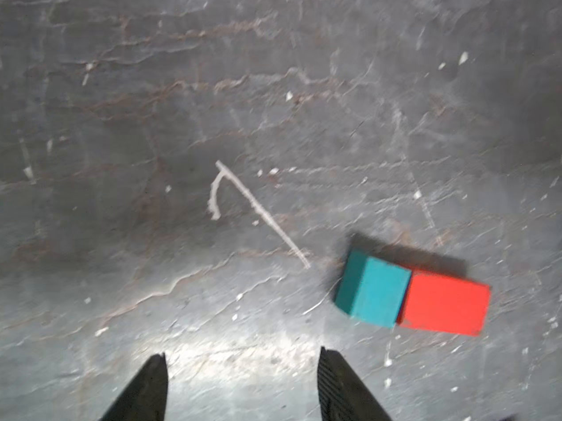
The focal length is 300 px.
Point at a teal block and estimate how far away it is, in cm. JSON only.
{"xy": [373, 287], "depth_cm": 15.0}
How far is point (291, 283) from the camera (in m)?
0.15
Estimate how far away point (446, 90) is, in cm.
16.9
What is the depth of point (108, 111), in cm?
12.3
